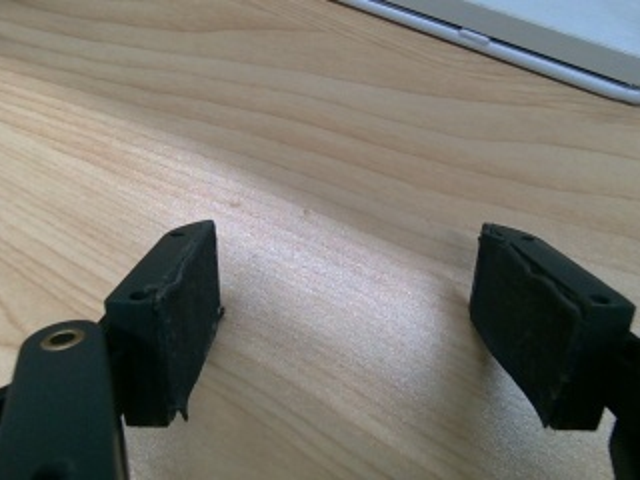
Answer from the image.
Question: Given the spot at <47, 33> and the spot at <195, 393>, return the one farther from the camera. Use a full sentence.
Answer: Between the spot at <47, 33> and the spot at <195, 393>, the object deeper in the scene is the spot at <47, 33>.

Question: Could you figure out which of the spot at <375, 129> and the spot at <231, 253> is farther away? Use a full sentence.
Answer: For the spot at <375, 129> versus the spot at <231, 253>, the deeper object is the spot at <375, 129>.

Question: is the camera less than 35 centimetres away from the spot at <3, 57>
Answer yes or no.
Answer: Yes.

Question: Could you estimate how far the spot at <435, 261> is from the camera? Use a full sentence.
Answer: The distance from the camera to the spot at <435, 261> is 11.4 centimetres.

Question: The spot at <125, 263> — depth? Use a full sentence.
Answer: In this image, the depth of the spot at <125, 263> is roughly 11.1 centimetres.

